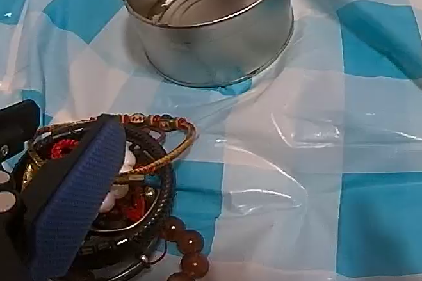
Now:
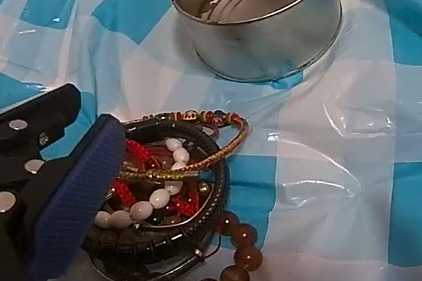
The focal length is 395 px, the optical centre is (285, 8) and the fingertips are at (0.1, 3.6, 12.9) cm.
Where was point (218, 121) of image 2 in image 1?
[165, 125]
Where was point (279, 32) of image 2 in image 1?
[229, 38]
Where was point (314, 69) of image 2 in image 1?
[262, 76]
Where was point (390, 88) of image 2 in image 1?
[339, 98]
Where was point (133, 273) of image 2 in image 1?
[79, 278]
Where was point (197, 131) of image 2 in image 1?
[144, 135]
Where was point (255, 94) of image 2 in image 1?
[203, 99]
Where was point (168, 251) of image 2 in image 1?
[114, 257]
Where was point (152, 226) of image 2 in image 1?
[98, 230]
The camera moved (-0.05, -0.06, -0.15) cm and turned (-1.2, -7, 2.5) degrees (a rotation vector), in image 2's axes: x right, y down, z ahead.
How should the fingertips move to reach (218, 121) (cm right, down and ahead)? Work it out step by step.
In image 1: (165, 125)
Lens distortion: too large to triangulate
Estimated depth ≈ 20.1 cm
Right of the camera ≈ -3.6 cm
Down from the camera ≈ 6.0 cm
Offset = (right, down, depth) - fingertips = (-3.6, 6.0, 20.1) - (0.1, 3.6, 12.9) = (-3.7, 2.4, 7.2) cm
Would closing now pinch that exact spot? no
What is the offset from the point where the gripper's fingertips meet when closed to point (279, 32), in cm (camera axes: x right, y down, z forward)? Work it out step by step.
In image 1: (229, 38)
Lens distortion: small
Without the rotation = (229, 38) rotated by (1.2, 7, -2.5) degrees = (279, 31)
Shift in y = 31 - 32 = -1 px, too small to triangulate
Estimated depth ≈ 20.3 cm
Right of the camera = (x - centre x) · depth / focal length = (279 - 285) · 20.3 / 395 = -0.3 cm
Down from the camera = (y - centre y) · depth / focal length = (32 - 8) · 20.3 / 395 = 1.2 cm
Offset = (right, down, depth) - fingertips = (-0.3, 1.2, 20.3) - (0.1, 3.6, 12.9) = (-0.4, -2.4, 7.4) cm
Would closing now pinch that exact spot? no
